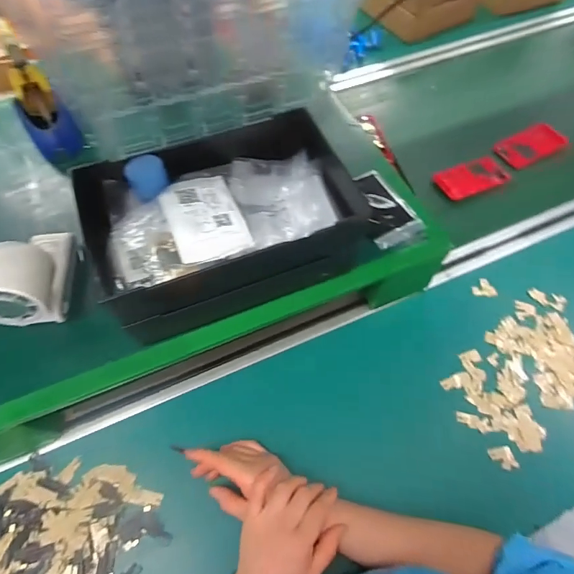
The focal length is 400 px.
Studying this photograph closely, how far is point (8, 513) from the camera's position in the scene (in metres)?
0.443

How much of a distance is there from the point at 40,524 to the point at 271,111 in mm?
510

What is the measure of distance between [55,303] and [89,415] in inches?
6.17

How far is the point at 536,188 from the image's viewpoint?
2.308 ft

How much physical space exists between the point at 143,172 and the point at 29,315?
176 mm

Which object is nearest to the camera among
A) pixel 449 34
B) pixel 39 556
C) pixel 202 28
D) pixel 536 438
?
pixel 202 28

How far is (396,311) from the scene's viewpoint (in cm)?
59.4

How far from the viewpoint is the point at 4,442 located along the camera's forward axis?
0.477 meters

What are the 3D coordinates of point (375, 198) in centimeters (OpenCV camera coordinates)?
(11.5, -11.5, 52.5)

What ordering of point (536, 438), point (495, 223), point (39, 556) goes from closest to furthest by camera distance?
point (39, 556) → point (536, 438) → point (495, 223)

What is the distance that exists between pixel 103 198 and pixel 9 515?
1.174 feet

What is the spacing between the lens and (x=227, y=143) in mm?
478

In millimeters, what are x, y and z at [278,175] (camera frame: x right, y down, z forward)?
(-9, -126, 457)

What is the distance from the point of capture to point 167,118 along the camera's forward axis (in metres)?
0.395

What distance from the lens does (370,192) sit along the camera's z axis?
530 millimetres

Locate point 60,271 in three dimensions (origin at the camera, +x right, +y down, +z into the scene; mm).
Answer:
(-242, -17, 433)

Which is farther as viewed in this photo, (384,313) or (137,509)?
(384,313)

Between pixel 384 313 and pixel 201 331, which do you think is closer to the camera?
pixel 201 331

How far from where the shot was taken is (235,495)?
42.3 centimetres

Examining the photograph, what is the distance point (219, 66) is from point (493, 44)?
2.519ft

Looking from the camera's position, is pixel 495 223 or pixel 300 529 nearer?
pixel 300 529

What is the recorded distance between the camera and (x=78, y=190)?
0.393m

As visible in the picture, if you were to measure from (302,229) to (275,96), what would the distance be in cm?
16.0
